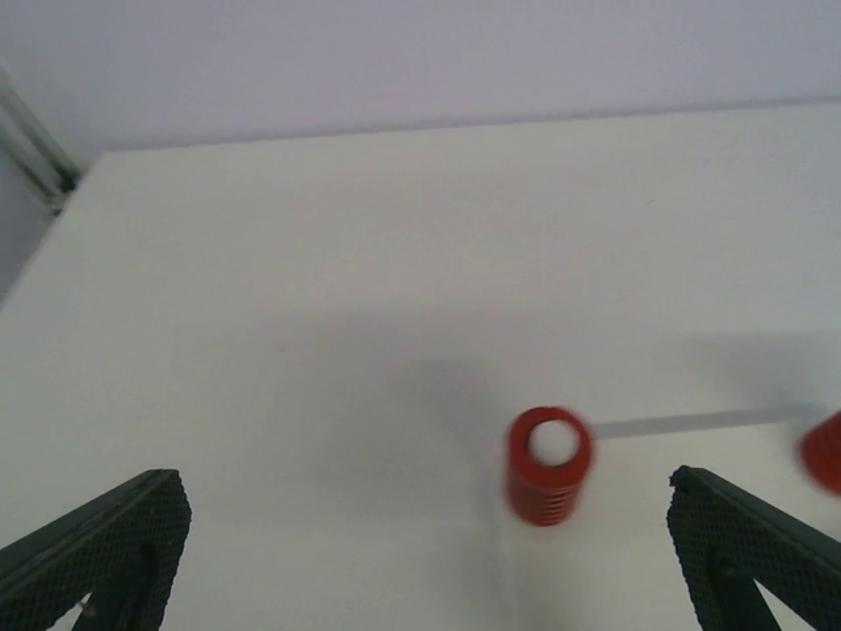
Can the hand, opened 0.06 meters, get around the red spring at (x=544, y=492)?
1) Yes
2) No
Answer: 1
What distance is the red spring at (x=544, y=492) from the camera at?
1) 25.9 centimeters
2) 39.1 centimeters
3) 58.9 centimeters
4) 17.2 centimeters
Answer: 4
